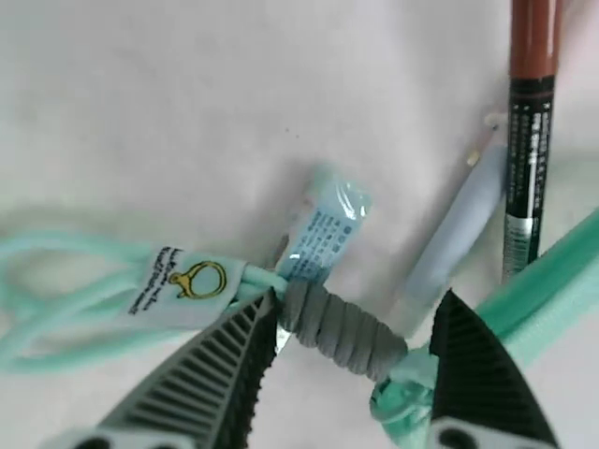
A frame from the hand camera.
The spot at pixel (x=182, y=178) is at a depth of 15.2cm.
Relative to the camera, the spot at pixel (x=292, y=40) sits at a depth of 14.5cm.
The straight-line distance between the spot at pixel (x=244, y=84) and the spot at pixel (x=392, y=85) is 5.4cm.
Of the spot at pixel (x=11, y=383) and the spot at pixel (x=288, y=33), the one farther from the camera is the spot at pixel (x=11, y=383).
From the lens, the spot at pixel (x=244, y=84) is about 14.5cm away.
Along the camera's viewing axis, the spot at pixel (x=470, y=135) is 15.9cm out.
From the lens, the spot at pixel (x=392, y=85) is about 15.5cm away.
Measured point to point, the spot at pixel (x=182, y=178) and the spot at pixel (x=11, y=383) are 11.4cm apart.
